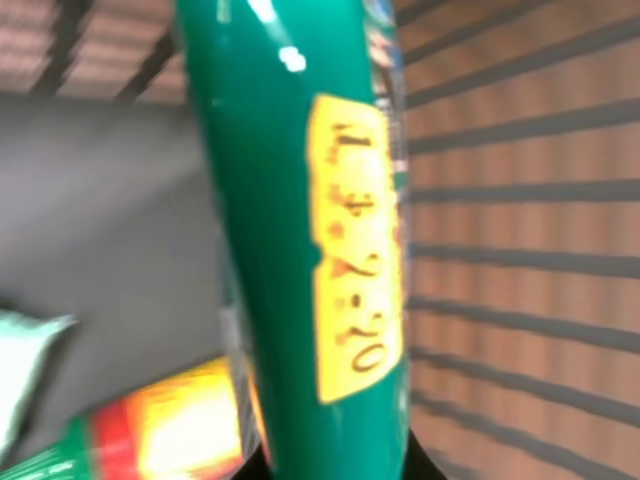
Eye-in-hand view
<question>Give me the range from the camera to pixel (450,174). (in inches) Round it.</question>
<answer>10</answer>
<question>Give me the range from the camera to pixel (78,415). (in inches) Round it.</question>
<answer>9</answer>
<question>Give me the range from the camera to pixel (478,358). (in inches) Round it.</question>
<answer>10</answer>
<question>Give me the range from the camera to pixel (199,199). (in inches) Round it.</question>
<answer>10</answer>
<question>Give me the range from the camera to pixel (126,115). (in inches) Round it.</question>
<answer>9</answer>
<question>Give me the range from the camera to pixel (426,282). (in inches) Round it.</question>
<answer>11</answer>
